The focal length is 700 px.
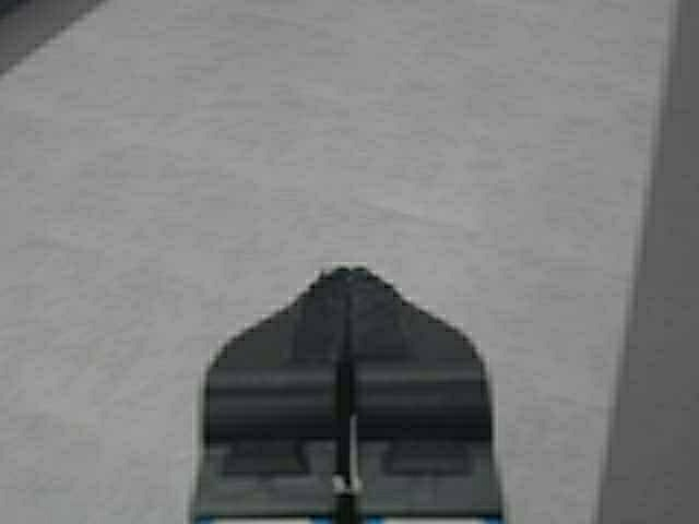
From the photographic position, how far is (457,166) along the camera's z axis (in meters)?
1.33

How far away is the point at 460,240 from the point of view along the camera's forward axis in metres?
1.21

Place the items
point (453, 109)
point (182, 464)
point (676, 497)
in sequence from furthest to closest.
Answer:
point (453, 109) > point (182, 464) > point (676, 497)

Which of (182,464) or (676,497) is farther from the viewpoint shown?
(182,464)

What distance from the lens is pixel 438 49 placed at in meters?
1.59

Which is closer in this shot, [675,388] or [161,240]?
[675,388]

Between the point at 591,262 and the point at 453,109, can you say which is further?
the point at 453,109

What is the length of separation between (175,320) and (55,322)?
181 mm

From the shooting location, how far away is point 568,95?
1.50 m

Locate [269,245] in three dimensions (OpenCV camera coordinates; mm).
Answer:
(-186, 0, 1180)

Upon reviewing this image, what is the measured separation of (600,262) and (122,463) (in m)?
0.81

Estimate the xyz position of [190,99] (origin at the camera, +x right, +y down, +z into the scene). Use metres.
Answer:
(-0.389, -0.299, 1.439)

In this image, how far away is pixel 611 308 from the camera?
1130mm

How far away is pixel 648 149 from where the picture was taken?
4.286 ft

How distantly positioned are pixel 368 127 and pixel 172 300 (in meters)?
0.54

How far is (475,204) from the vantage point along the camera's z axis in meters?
1.27

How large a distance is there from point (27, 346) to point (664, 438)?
3.011 ft

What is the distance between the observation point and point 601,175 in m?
1.34

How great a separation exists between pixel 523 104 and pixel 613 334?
582 millimetres

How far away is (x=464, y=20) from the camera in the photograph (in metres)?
1.68

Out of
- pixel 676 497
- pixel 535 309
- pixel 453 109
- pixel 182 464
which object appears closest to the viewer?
pixel 676 497

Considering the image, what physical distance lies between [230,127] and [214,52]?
26.7 cm

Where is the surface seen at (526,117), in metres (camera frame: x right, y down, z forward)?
(0.302, -0.264, 1.447)
